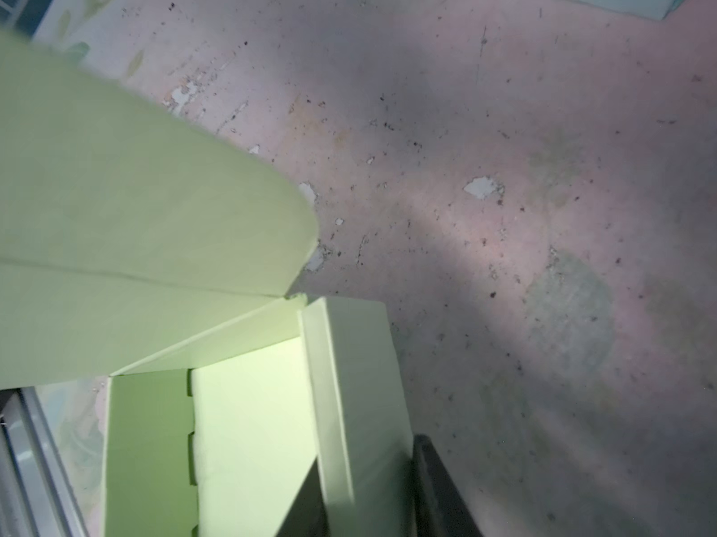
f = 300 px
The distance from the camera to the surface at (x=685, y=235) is 11 cm.
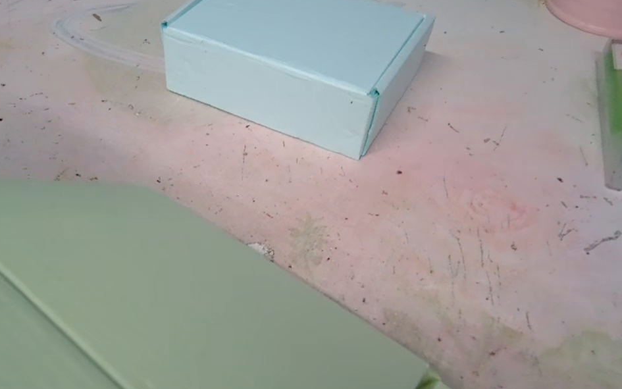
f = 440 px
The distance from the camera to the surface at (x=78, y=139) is 29 cm.
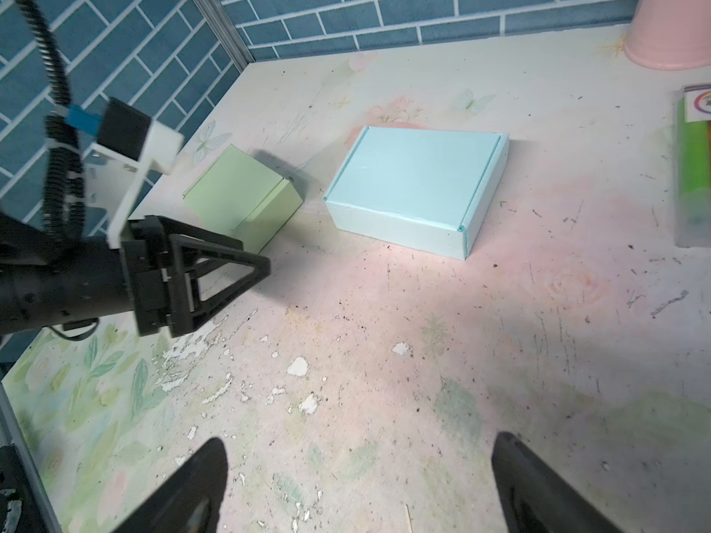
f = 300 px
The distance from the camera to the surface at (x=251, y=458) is 26 cm.
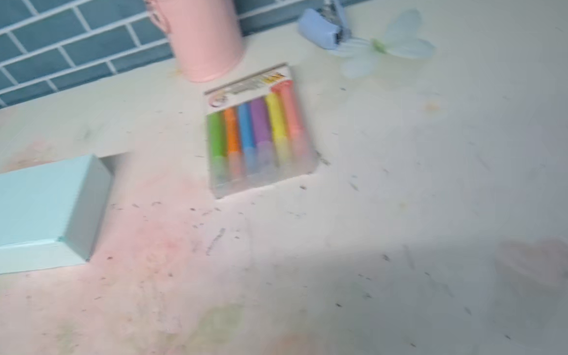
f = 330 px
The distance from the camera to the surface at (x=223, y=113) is 37 cm.
